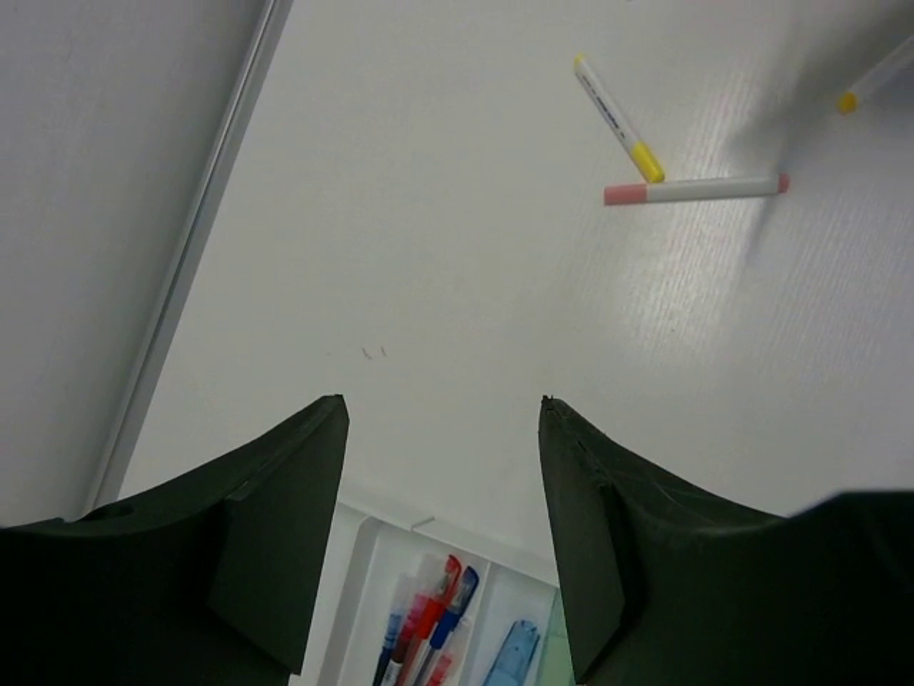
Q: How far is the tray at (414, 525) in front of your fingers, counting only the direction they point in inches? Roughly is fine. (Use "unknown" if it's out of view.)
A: 3
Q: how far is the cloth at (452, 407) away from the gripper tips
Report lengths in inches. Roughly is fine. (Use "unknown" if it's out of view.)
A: unknown
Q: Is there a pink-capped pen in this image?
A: yes
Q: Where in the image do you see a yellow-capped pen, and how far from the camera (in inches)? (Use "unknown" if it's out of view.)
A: (617, 117), 17 in
